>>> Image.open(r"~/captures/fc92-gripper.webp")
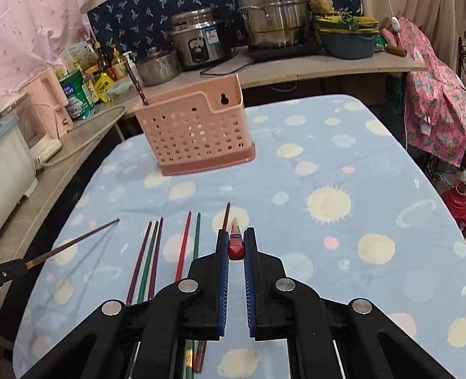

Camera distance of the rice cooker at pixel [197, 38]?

~856 millimeters

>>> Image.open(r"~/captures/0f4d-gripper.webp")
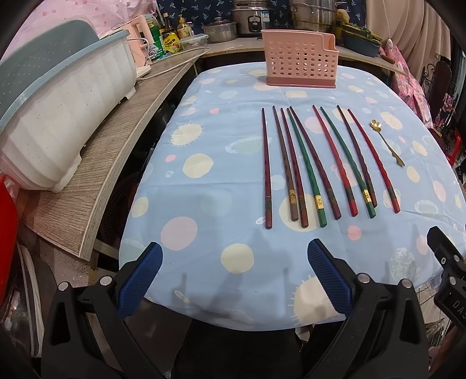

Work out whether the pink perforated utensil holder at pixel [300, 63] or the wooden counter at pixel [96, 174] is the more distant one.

the pink perforated utensil holder

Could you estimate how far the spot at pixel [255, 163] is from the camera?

~254 millimeters

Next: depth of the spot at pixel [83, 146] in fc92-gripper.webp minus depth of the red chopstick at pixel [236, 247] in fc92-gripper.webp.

~446 millimeters

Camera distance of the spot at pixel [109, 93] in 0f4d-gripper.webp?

~263 millimeters

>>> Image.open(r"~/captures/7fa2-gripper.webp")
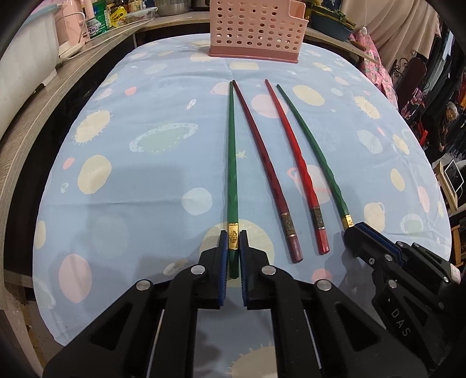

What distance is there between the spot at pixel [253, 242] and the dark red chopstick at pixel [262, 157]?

~79 millimeters

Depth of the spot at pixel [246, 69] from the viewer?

~248 millimeters

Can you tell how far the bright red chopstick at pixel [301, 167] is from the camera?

~160 millimeters

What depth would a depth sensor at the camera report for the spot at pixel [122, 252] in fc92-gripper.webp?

~350 millimeters

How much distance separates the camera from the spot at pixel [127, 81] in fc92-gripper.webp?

~869 millimeters

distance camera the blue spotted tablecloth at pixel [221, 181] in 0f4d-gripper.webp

~246 millimeters

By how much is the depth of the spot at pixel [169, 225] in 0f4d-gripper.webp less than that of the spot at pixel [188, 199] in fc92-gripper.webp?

182 millimeters

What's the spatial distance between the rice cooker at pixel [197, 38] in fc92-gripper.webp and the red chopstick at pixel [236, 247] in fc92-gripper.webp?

~983 millimeters

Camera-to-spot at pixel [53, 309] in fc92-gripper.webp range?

~283 millimeters

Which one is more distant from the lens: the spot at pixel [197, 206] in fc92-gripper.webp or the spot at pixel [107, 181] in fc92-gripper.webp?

the spot at pixel [107, 181] in fc92-gripper.webp

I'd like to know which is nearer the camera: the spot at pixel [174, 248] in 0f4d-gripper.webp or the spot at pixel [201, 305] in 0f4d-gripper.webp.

the spot at pixel [201, 305] in 0f4d-gripper.webp

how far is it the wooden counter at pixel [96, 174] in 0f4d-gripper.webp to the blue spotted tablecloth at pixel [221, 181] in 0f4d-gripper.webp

~188 millimeters

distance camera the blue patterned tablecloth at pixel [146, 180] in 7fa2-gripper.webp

~147 millimeters

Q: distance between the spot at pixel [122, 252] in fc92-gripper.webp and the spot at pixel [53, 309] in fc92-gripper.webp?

~164 millimeters

